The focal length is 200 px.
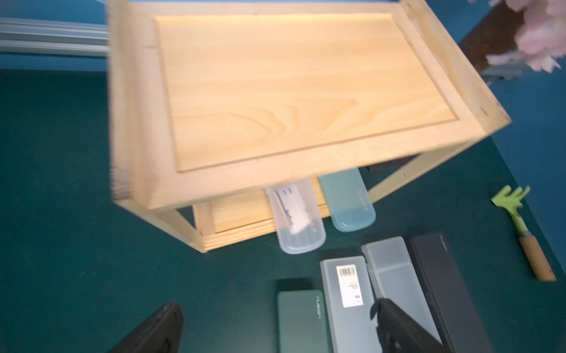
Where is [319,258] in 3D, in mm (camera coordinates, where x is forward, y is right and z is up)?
(335, 66, -116)

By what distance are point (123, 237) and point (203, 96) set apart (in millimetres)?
270

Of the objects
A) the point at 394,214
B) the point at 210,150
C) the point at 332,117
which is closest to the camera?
the point at 210,150

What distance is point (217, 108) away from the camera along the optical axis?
0.469 feet

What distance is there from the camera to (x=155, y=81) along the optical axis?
140 mm

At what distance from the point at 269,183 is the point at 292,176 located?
0.64 inches

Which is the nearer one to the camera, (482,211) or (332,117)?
(332,117)

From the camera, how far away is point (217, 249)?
0.311 m

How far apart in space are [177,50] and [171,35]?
0.015 meters

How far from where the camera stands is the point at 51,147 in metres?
0.320

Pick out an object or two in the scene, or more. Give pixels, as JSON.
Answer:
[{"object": "clear case", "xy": [294, 220]}]

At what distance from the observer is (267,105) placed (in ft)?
0.500

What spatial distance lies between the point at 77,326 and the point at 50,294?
5.6 centimetres

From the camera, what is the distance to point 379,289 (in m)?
0.317

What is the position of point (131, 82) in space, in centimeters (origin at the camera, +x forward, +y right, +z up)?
(13.5, -10.1, 6.6)

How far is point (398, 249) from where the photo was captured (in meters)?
0.338

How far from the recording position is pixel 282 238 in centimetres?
29.6

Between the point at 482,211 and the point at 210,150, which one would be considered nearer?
the point at 210,150
